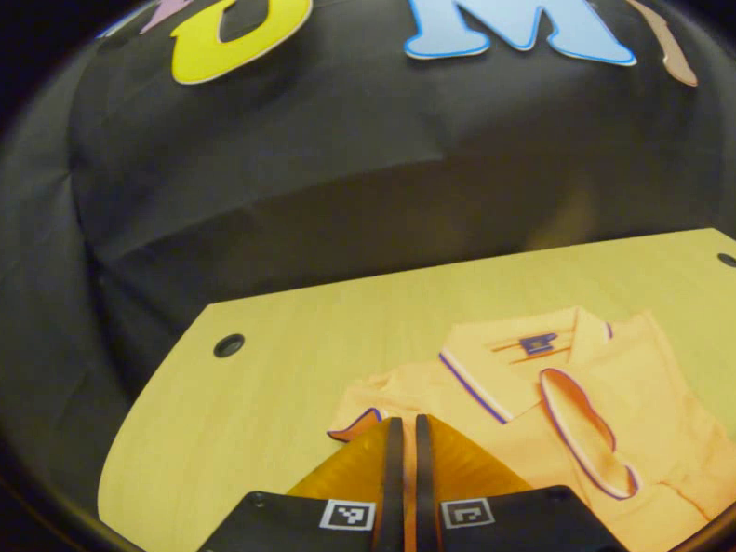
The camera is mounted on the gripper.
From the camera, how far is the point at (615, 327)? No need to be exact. roughly 0.21 meters
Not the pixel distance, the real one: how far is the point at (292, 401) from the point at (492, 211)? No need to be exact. roughly 0.40 meters
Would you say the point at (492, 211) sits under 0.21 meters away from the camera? no
